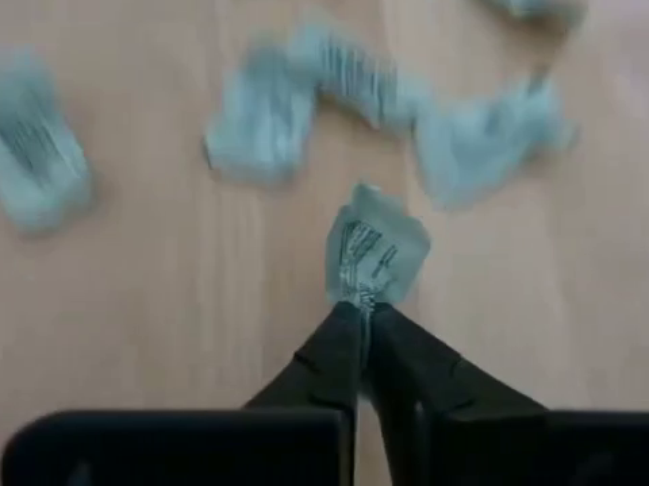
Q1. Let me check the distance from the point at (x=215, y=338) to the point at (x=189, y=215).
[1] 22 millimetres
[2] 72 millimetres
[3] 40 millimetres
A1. 3

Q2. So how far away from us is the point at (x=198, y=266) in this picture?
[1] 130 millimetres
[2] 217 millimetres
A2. 1

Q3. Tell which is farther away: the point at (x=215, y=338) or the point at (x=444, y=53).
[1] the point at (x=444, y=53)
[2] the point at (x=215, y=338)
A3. 1

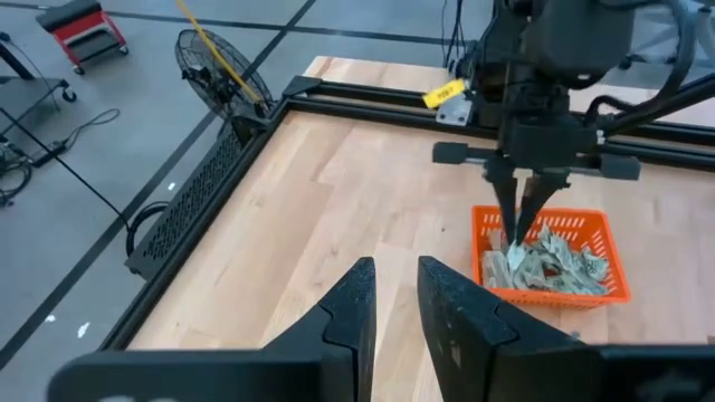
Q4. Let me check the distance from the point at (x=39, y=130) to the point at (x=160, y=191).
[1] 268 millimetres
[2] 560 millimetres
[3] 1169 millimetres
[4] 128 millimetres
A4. 3

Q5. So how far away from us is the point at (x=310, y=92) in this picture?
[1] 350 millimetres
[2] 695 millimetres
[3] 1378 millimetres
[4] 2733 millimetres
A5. 2

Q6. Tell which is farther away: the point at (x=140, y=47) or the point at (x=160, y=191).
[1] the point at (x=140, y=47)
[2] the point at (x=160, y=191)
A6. 1

